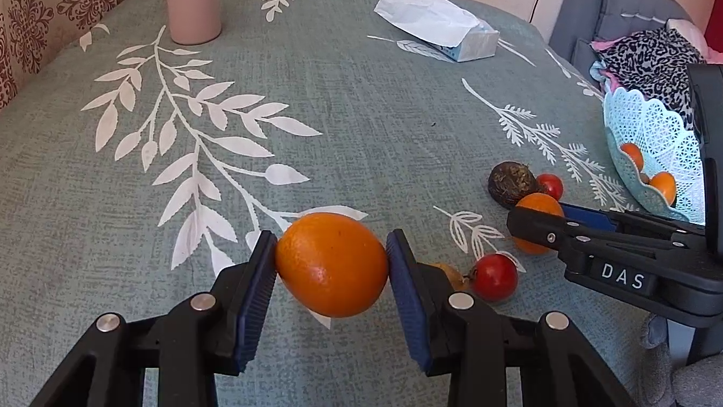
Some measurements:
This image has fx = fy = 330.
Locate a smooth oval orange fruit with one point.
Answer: (331, 264)
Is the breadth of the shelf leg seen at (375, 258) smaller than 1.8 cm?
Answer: no shelf leg in this image
